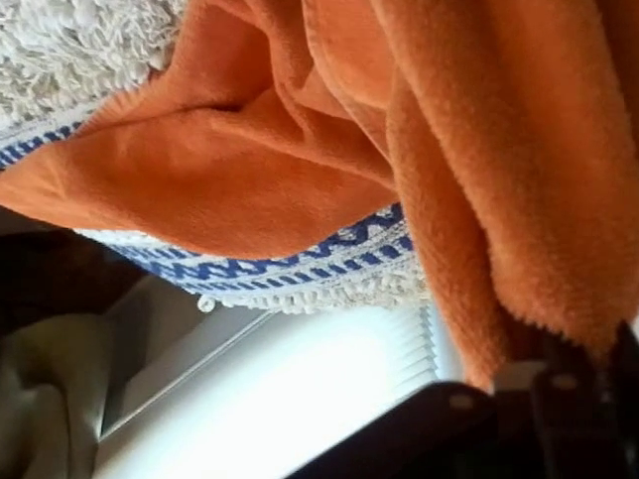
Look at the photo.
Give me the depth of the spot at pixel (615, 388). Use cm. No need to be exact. Looks like 13 cm.
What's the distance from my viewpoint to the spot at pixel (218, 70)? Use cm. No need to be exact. It's roughly 47 cm from the lens.
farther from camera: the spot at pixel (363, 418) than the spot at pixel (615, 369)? yes
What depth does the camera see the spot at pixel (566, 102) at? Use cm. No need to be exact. I'd estimate 14 cm.
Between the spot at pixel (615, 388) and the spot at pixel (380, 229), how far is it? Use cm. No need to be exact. roughly 48 cm
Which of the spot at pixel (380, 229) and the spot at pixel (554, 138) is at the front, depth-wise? The closer one is the spot at pixel (554, 138).
